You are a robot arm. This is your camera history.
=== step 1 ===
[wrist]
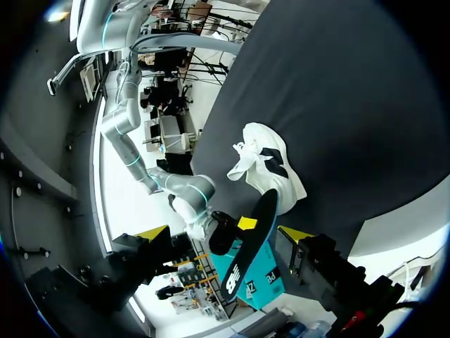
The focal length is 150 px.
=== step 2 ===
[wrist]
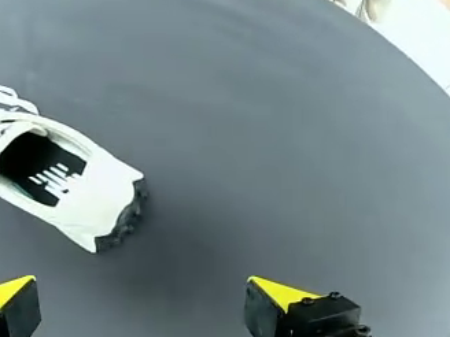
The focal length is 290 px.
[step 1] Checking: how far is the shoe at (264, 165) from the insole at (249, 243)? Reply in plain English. Roughly 191 millimeters.
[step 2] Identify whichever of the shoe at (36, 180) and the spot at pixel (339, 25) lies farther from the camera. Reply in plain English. Looks like the spot at pixel (339, 25).
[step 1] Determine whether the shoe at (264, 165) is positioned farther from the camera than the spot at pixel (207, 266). No.
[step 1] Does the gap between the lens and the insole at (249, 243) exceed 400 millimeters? No.
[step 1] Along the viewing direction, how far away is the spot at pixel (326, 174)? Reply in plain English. Its depth is about 295 millimeters.
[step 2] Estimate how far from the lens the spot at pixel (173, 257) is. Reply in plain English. That's 268 millimeters.
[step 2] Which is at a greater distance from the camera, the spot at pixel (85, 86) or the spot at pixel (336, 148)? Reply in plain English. Looks like the spot at pixel (336, 148).
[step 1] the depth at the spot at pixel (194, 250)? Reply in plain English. Depth: 2553 millimeters.
